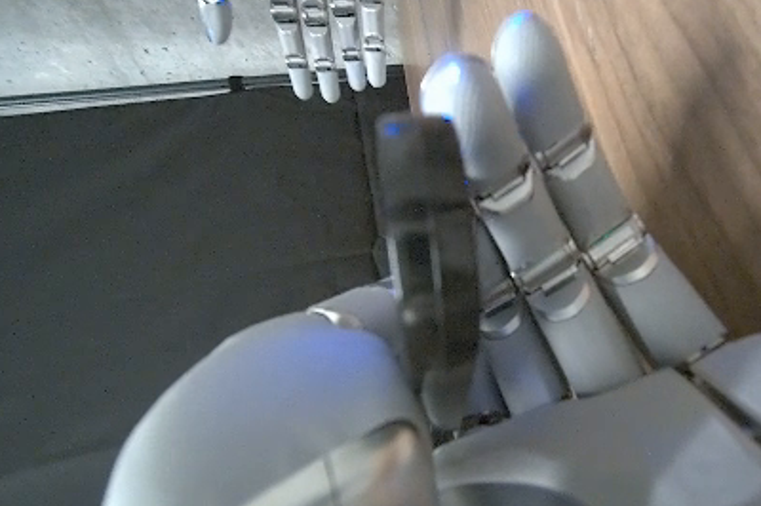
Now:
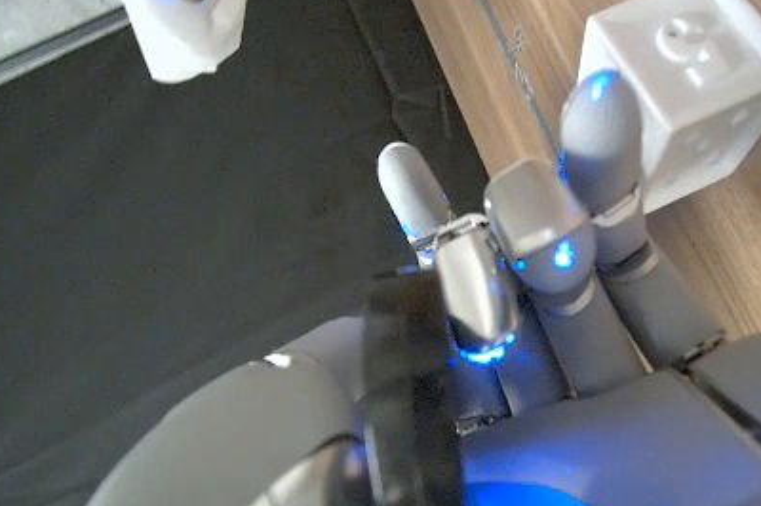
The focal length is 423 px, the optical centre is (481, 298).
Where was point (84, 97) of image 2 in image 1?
[88, 151]
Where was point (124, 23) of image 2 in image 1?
[158, 98]
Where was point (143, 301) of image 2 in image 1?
[61, 365]
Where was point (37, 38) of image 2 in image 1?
[67, 86]
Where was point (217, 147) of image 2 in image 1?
[198, 233]
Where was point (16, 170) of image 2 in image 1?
out of view
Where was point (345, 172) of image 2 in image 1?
[312, 291]
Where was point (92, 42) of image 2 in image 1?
[121, 104]
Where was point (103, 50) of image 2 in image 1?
[125, 115]
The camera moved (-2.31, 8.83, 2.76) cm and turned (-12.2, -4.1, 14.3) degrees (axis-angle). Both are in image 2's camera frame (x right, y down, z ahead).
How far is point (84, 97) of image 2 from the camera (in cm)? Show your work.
In image 1: (88, 151)
Lens distortion: small, but non-square pixels can throw off triangulation
Depth by eye ≈ 70.7 cm
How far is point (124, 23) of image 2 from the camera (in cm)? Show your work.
In image 1: (158, 98)
Lens distortion: small, but non-square pixels can throw off triangulation
Depth by eye ≈ 74.2 cm
